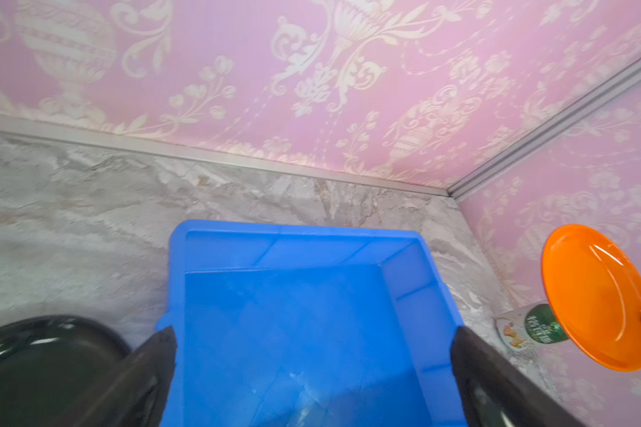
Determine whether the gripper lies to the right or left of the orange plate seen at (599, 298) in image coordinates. Left
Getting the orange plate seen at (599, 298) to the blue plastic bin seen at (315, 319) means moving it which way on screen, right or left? Left
